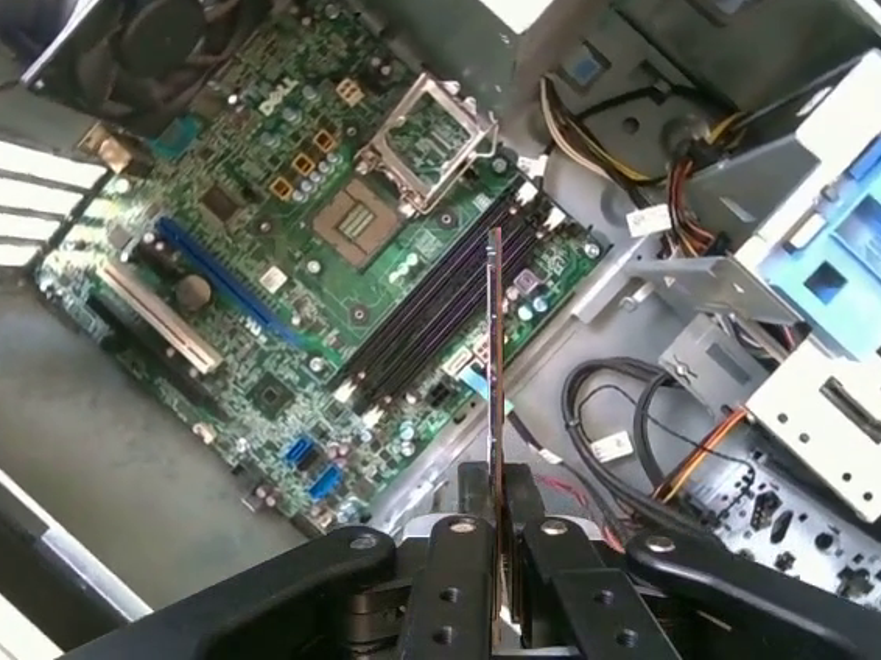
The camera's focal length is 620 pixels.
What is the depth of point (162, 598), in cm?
25.5
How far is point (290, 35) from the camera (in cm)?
35.5
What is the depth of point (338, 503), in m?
0.363
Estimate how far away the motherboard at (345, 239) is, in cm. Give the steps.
Actual span ≈ 24.9 cm
Edges: (176, 413), (474, 107)
Span in the image = √((474 - 176)² + (413 - 107)²) = 427 px
Distance = focal length × actual span / span in the image = 620 × 24.9 / 427 = 36.2 cm
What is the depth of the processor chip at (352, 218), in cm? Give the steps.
Actual span ≈ 4.0 cm
Edges: (332, 199), (382, 246)
Span in the image = √((382 - 332)² + (246 - 199)²) = 69 px
Distance = focal length × actual span / span in the image = 620 × 4.0 / 69 = 35.9 cm
